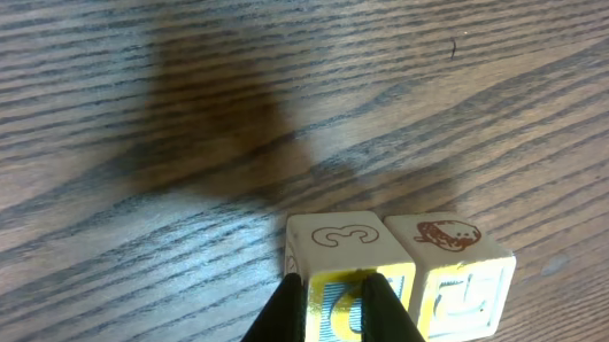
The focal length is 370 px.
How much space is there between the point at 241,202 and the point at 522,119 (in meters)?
0.098

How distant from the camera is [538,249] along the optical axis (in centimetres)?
14.8

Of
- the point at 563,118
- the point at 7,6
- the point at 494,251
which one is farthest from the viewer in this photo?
the point at 563,118

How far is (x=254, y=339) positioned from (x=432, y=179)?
3.28 inches

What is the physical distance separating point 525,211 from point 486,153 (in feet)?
0.113

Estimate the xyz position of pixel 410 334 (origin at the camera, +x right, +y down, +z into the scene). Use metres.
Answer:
(0.018, 0.028, 0.063)

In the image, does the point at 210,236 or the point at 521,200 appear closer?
the point at 210,236

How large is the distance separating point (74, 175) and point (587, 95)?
0.165 metres

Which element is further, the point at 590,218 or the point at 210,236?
the point at 590,218

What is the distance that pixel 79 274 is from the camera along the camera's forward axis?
0.109 m

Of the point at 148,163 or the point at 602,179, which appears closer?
the point at 148,163

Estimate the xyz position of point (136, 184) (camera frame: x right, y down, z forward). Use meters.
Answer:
(-0.045, 0.003, 0.103)

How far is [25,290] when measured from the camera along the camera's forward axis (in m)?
0.108

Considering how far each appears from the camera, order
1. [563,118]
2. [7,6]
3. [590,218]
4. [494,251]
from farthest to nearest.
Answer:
1. [590,218]
2. [563,118]
3. [494,251]
4. [7,6]

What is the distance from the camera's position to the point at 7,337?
0.366 feet

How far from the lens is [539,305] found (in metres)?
0.161

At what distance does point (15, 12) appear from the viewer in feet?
0.276

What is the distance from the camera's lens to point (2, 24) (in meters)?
0.084

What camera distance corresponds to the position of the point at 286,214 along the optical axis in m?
0.117

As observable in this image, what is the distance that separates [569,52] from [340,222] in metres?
0.096

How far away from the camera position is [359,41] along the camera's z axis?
0.102 meters

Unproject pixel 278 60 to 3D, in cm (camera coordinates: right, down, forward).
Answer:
(-0.7, -3.0, 9.9)

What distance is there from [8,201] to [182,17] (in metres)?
0.064
